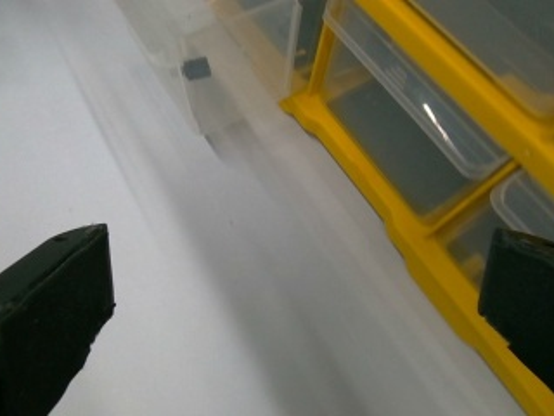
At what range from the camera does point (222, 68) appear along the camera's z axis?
0.658 ft

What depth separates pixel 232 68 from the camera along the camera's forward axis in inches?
8.08

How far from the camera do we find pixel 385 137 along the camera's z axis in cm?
22.1

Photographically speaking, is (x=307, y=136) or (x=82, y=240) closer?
(x=82, y=240)

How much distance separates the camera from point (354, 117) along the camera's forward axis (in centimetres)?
23.8

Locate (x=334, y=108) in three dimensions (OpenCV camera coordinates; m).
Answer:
(0.038, -0.066, 0.253)

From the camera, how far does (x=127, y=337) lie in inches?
8.19

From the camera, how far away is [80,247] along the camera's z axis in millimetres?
75

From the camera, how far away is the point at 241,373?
0.21 meters

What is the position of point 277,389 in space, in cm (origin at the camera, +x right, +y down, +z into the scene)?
(0.0, 9.8, 20.4)

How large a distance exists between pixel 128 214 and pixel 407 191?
174mm

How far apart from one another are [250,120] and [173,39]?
11.6cm

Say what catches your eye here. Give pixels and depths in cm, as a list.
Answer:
- drawer (215, 59): 19.2 cm

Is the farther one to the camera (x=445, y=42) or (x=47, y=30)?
(x=47, y=30)

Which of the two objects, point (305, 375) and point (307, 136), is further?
point (307, 136)

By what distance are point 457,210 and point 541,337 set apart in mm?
128

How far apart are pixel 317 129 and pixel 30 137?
20.3cm

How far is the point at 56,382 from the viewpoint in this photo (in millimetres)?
66
